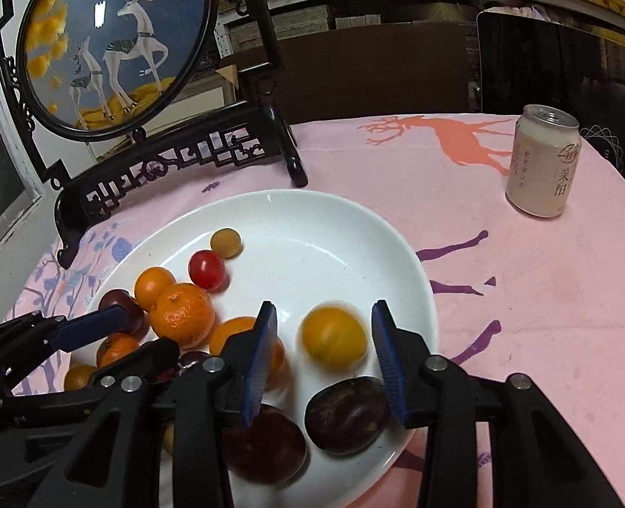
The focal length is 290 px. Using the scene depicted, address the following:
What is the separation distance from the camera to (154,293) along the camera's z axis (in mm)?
188

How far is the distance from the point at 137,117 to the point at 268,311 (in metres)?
0.330

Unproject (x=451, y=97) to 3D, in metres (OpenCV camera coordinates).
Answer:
(0.455, -0.509, 0.772)

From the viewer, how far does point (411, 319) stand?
14.4 centimetres

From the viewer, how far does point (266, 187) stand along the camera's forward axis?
0.328 meters

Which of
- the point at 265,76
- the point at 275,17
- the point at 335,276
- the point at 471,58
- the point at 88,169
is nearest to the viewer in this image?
the point at 335,276

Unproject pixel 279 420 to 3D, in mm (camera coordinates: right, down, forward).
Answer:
(-15, 71, 109)

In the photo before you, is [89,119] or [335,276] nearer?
[335,276]

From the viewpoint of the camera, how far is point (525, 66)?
1.810ft

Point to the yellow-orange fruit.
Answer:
(333, 337)

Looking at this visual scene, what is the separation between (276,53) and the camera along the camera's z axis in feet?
0.902

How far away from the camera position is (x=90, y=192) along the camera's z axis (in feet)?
1.110

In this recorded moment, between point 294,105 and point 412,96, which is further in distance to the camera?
point 294,105

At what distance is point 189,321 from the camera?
16.6 cm

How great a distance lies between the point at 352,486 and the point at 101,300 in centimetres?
20.6

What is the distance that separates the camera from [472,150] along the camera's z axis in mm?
296

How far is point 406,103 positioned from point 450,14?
0.376m

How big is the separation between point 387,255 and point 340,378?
0.080 metres
